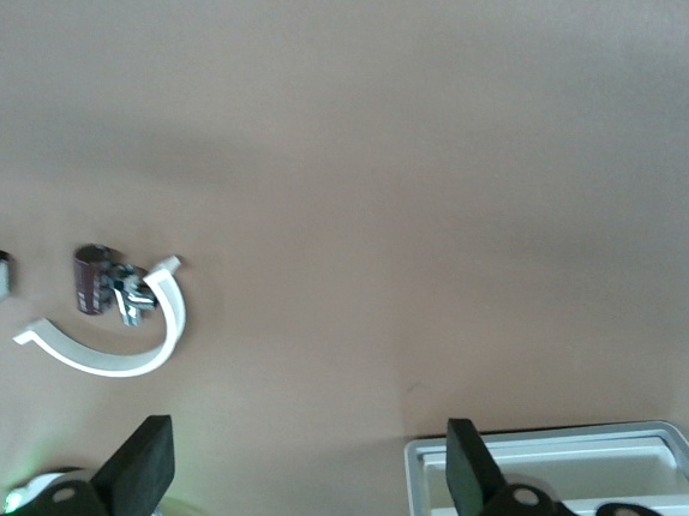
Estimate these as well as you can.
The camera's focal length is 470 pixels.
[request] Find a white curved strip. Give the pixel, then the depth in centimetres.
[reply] 120,366, 47.3 centimeters
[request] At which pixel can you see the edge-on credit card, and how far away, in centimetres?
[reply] I don't see an edge-on credit card.
